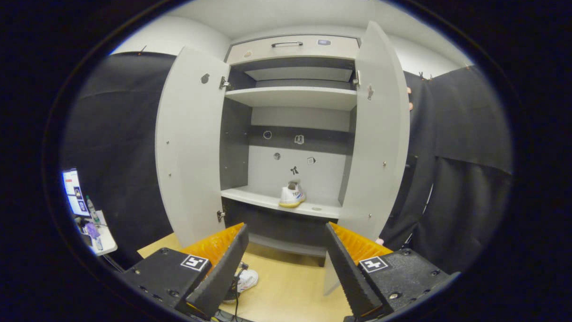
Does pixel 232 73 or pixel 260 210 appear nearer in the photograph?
pixel 232 73

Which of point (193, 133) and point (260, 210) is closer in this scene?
point (193, 133)

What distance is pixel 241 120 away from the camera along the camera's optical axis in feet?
2.208

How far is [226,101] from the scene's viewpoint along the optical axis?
1.734 feet

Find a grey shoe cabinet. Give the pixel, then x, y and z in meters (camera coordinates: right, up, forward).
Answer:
(294, 96), at (0.030, 0.270, 0.517)

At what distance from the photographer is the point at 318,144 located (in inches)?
27.93

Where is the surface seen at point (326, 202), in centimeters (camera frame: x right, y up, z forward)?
(17.6, -20.4, 62.3)

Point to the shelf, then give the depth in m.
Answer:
[257,197], 0.587 m

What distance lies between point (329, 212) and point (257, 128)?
57.3 centimetres

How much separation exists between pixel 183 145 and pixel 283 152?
0.479 m

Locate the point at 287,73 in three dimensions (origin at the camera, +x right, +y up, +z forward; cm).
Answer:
(0.8, 45.1, 58.8)

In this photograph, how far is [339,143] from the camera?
0.684 meters

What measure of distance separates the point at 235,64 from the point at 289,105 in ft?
1.087

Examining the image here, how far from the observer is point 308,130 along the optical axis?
712 mm

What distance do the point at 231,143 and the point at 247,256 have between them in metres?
0.581

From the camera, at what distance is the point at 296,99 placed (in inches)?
21.95

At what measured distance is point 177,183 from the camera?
1.196 feet

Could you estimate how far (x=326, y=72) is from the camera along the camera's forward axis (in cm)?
53.3
